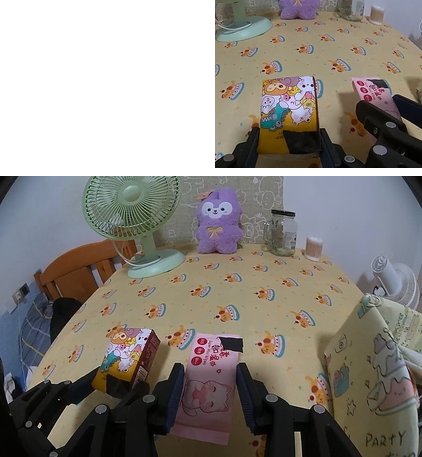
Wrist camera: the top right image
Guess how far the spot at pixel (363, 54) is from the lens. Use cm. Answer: It's roughly 29.6 centimeters from the lens.
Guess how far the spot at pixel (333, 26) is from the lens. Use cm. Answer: It's roughly 41.0 centimeters from the lens.
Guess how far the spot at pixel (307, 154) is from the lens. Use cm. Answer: It's roughly 9.3 centimeters from the lens.
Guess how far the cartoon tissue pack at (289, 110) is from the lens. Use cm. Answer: It's roughly 11.2 centimeters from the lens.
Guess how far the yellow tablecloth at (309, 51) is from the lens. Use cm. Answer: It's roughly 28.4 centimeters from the lens.
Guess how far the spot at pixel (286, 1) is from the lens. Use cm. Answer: It's roughly 40.8 centimeters from the lens.
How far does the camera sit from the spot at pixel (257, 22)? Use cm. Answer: Its depth is about 36.3 centimeters.
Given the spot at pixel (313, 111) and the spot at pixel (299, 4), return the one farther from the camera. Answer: Probably the spot at pixel (299, 4).
